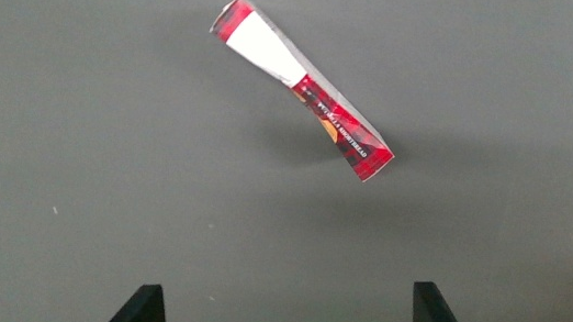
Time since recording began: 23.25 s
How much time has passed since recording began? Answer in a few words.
23.25 seconds
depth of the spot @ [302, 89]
It's roughly 39.4 centimetres from the lens.
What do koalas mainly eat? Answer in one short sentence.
Koalas mainly eat eucalyptus leaves.
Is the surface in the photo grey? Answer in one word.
Yes
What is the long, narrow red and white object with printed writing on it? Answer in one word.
Packet
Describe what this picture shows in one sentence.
A narrow red and white packet of shortbread lies on a plain grey surface, with two dark gripper tips at the bottom edge of the view.
